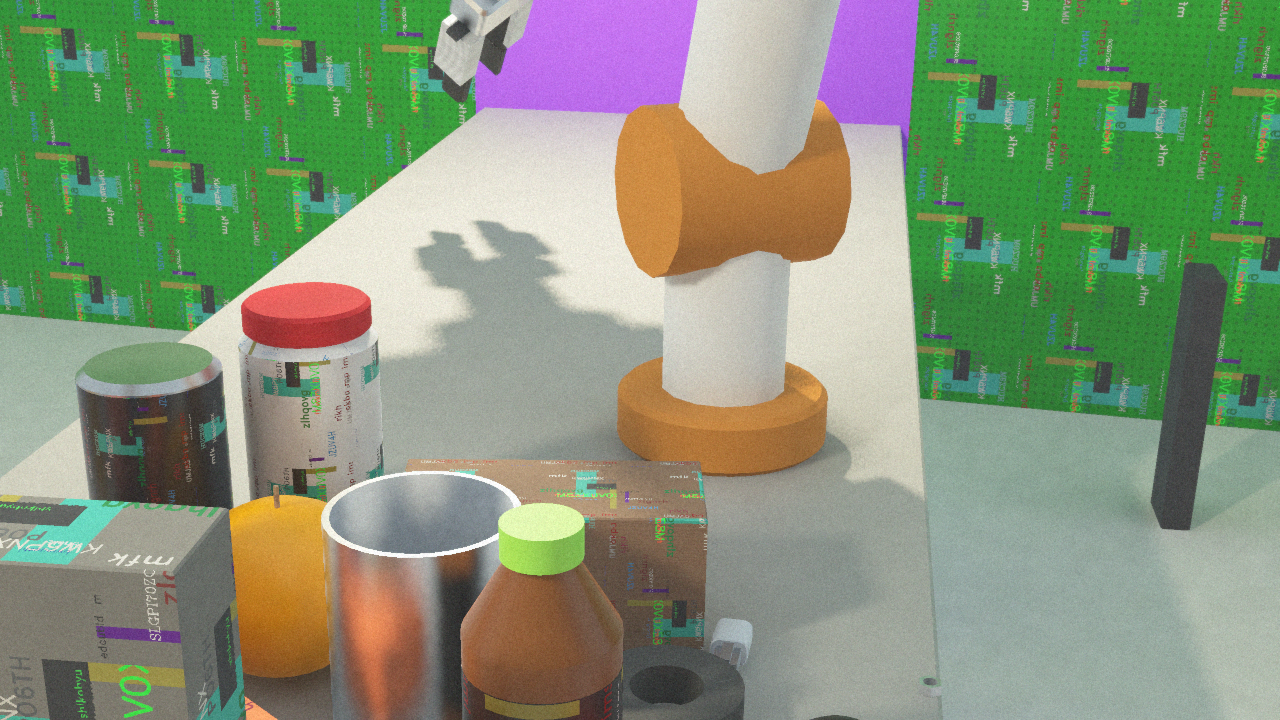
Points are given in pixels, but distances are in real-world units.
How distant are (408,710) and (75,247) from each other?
3.145 meters

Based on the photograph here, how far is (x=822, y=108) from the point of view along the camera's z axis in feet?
2.926

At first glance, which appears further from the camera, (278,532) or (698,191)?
(698,191)

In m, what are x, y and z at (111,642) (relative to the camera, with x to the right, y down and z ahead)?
(-0.146, 0.078, 0.424)

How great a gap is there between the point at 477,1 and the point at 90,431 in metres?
0.615

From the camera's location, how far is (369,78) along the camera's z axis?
319.6 cm

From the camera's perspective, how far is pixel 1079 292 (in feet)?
9.923

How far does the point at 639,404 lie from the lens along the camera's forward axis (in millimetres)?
915

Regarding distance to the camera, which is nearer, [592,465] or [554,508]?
[554,508]

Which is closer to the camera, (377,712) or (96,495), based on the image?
(377,712)

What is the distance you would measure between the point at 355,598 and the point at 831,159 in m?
0.413

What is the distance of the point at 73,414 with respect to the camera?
301.4cm

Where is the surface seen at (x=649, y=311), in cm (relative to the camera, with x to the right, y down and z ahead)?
(0.7, -3.8, 119.2)

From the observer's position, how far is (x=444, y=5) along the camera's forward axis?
3.109 metres

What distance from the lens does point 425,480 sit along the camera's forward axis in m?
0.651

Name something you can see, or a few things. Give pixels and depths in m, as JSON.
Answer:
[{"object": "jar", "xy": [310, 390], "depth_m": 0.721}, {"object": "plug", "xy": [732, 641], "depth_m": 0.699}]

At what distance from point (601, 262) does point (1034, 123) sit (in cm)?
183.8

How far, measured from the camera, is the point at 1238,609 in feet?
7.713
